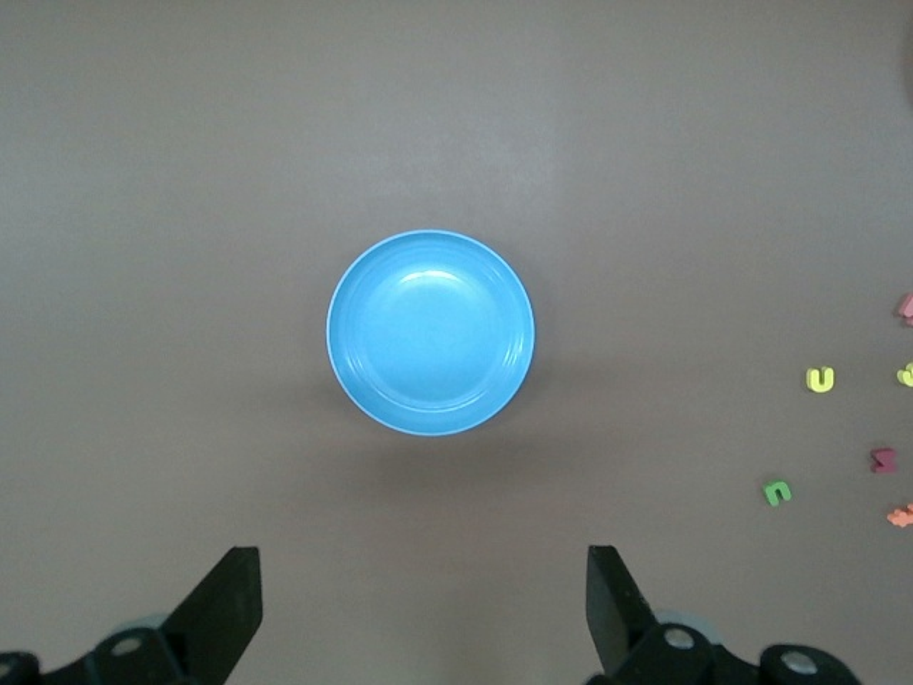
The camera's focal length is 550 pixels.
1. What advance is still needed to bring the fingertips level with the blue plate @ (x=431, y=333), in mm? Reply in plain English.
Around 385mm forward.
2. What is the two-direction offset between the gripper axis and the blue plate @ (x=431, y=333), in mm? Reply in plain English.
The gripper should go 19mm left and 44mm up.
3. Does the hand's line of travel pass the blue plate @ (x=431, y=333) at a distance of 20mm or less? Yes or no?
no
